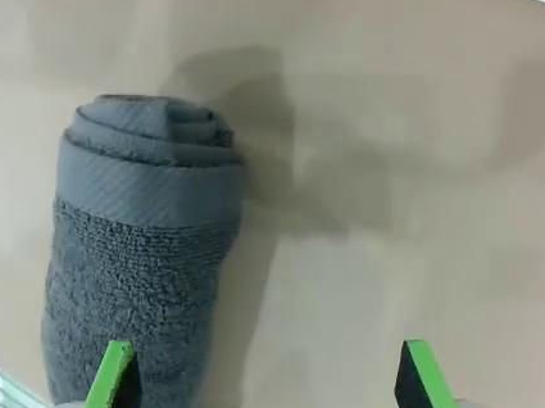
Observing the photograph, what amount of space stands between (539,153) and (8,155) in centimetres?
30.9

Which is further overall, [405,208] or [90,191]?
[405,208]

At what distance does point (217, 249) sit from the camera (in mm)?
185

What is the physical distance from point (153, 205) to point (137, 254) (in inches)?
0.75

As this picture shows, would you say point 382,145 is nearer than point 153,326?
No

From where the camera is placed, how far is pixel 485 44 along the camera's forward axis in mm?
174

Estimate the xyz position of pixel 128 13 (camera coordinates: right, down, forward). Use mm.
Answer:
(-77, -103, 229)

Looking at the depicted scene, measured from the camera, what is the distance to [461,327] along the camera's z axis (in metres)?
0.198

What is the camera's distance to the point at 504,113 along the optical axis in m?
0.177

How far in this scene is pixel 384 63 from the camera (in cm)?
19.1

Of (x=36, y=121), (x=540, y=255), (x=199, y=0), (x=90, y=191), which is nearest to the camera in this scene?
(x=90, y=191)

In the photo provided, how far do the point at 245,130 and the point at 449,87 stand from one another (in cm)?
9.5

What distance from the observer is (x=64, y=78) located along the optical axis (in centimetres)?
25.1

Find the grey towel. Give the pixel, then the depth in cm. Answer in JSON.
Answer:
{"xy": [134, 321], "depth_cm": 16.9}

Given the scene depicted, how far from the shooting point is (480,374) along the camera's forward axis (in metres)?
0.197

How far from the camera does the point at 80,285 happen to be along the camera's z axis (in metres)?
0.167

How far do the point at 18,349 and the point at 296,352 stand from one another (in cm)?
22.8

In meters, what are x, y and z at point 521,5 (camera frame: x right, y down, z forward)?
(0.105, -0.086, 0.165)
